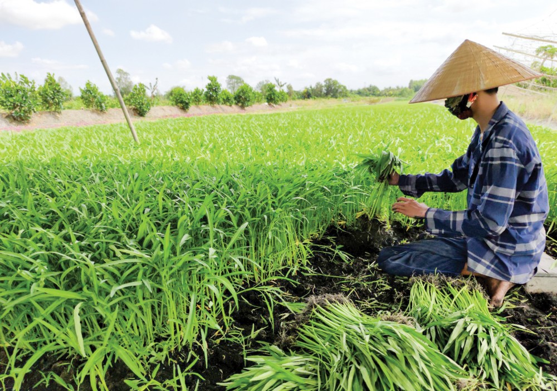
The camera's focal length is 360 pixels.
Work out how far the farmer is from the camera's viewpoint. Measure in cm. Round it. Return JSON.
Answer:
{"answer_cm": 118}
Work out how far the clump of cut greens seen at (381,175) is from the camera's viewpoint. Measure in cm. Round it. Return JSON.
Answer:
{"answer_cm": 145}
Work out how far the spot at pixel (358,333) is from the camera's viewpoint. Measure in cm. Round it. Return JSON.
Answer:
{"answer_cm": 92}
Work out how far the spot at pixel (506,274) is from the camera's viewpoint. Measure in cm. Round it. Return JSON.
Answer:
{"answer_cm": 119}
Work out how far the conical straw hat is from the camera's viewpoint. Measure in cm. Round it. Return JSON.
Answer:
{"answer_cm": 107}
